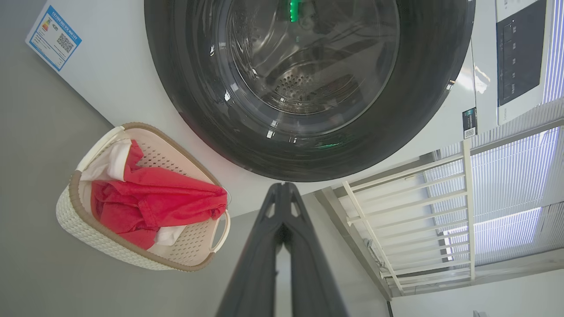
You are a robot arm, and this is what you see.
From where this photo was taken, how far away is pixel (517, 155)?
Answer:
123.6 centimeters
How far back from the lens is pixel (234, 69)?
Answer:
40.8 centimeters
Based on this photo, what's the distance between pixel (348, 92) and pixel (133, 157)?
Answer:
42.4 centimeters
What's the range from the camera to pixel (165, 208)?
Answer:
41.1 centimeters
Depth of pixel (78, 15) from the viewer?
Answer:
34.3 centimeters
